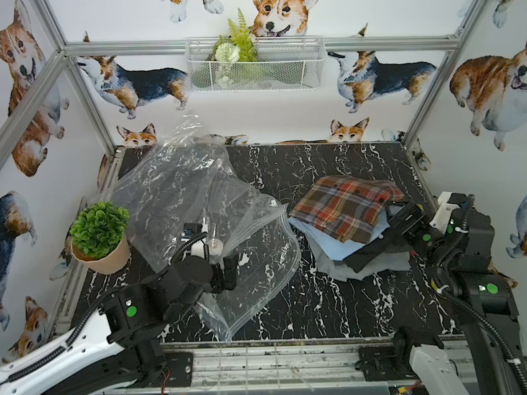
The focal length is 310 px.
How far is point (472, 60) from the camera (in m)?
0.929
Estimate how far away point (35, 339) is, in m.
0.818
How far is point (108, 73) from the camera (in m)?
1.023
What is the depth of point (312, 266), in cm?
92.7
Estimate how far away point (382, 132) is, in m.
1.261
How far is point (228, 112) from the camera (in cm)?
114.2
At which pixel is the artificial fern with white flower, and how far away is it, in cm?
(239, 46), 83.3 cm
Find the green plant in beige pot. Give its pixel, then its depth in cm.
(100, 242), 82.5 cm
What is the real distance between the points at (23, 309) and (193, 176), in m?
0.615
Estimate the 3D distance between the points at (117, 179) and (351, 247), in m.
0.837
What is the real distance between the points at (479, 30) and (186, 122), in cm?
94.9
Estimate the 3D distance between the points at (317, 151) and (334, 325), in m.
0.642
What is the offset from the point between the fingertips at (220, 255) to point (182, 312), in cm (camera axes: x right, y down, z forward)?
-4.8, 4.8, -18.9
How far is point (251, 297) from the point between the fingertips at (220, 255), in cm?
22.5
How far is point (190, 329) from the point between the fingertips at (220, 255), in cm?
25.3
